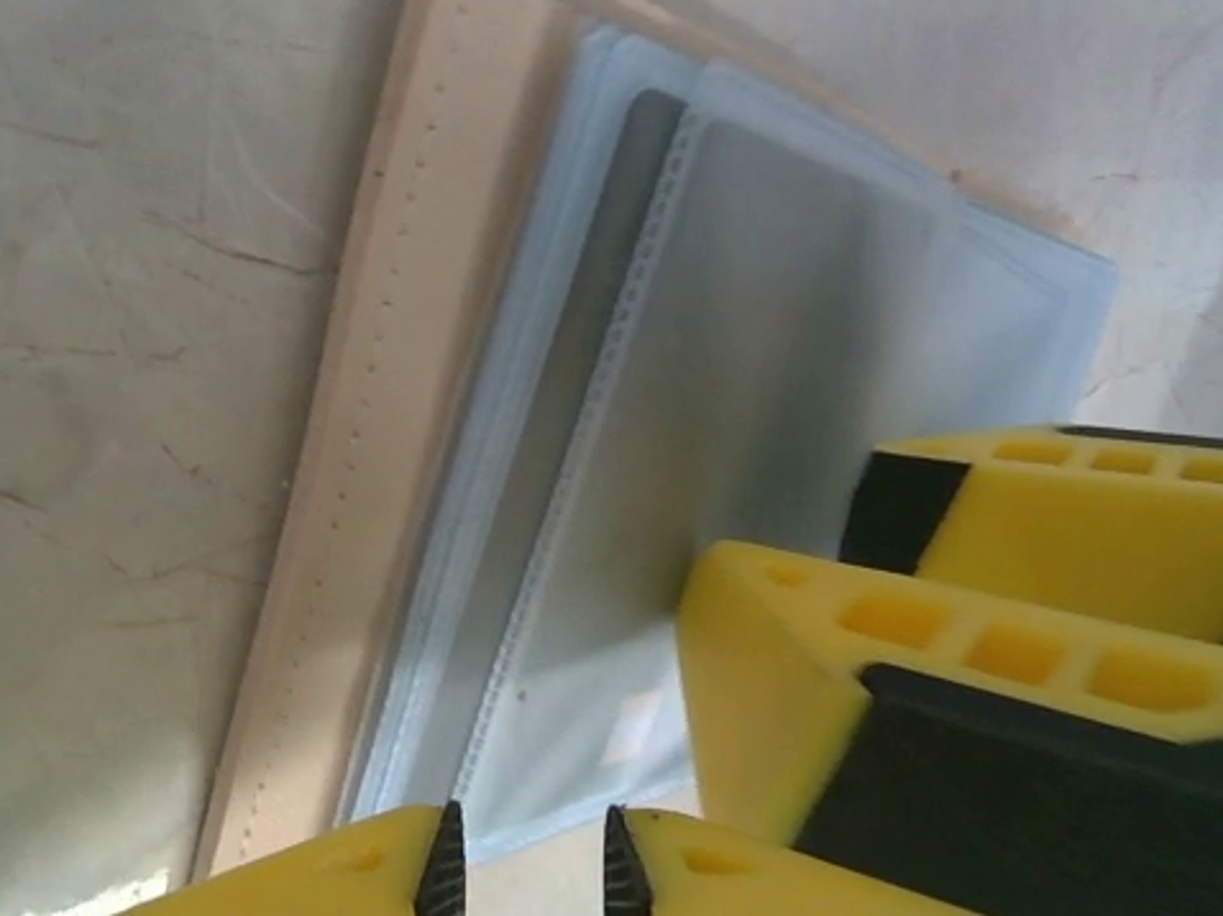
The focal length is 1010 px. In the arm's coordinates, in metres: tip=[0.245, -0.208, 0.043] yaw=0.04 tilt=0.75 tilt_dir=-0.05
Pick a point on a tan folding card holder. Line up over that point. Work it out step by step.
Tan folding card holder: pixel (495, 16)
Where the gripper would land: (382, 727)
Offset right in the picture ≈ 0.018 m
Offset up in the picture ≈ 0.068 m
Picture right, in the arm's axes = (cos(yaw), sin(yaw)) = (cos(0.04), sin(0.04)) = (0.999, 0.040)
Picture up, in the arm's axes = (-sin(yaw), cos(yaw)) = (-0.040, 0.999)
Move = offset right × picture right + offset up × picture up = 0.018 × (0.999, 0.040) + 0.068 × (-0.040, 0.999) = (0.015, 0.069) m
Target = tip + move = (0.245, -0.208) + (0.015, 0.069) = (0.260, -0.139) m
Length of the move = √(0.015² + 0.069²) = 0.071 m
Lined up already (within 0.02 m)? 0.071 ≥ 0.02, so no
